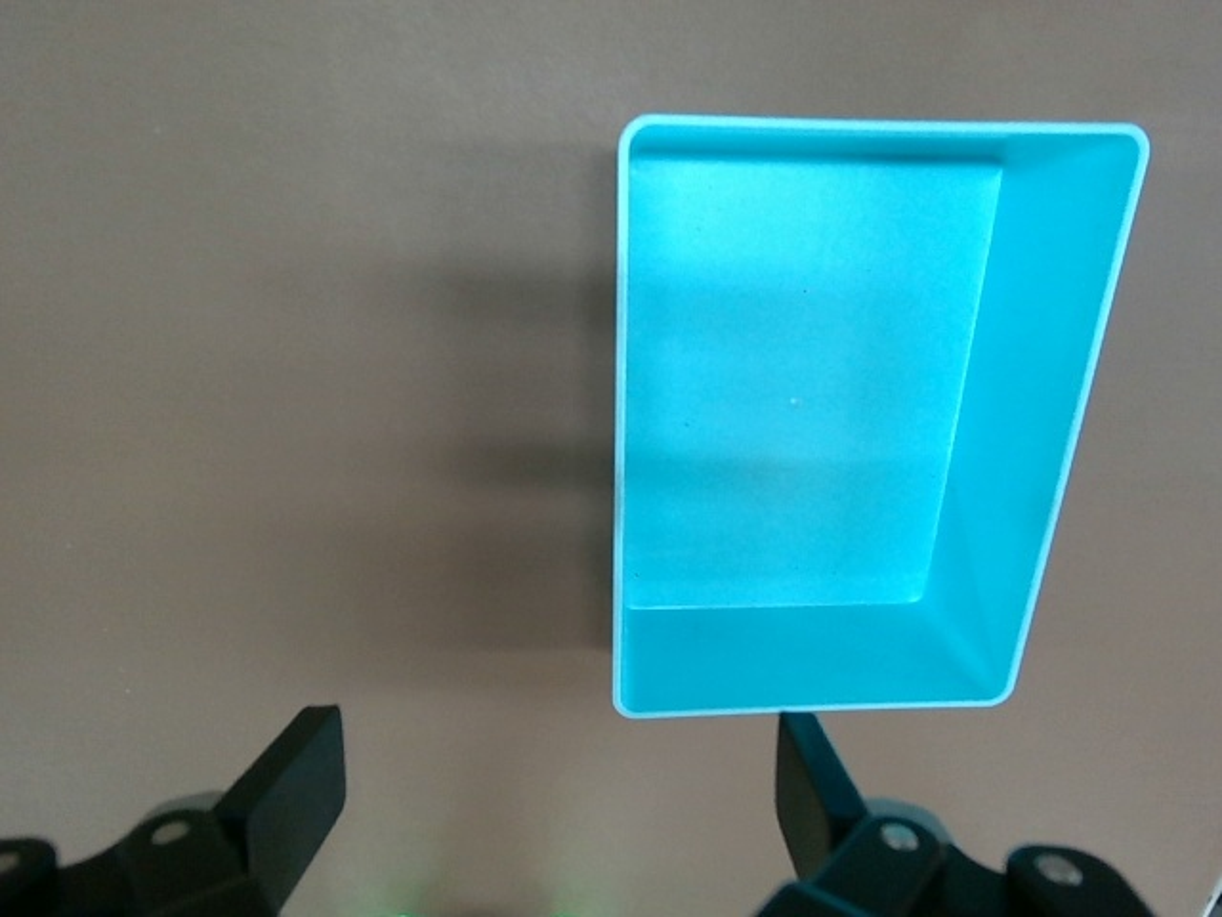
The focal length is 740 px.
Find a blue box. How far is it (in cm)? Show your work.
Location: (863, 304)
Opposite edges: (618, 415), (1080, 420)
Apparent span = √((1080 − 618)² + (420 − 415)²) = 462 px
True span ≈ 25.5 cm
Distance from the camera = focal length × true span / apparent span = 740 × 25.5 / 462 = 40.8 cm
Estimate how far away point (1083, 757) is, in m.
0.597
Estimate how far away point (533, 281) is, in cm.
43.4
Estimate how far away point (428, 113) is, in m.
0.398
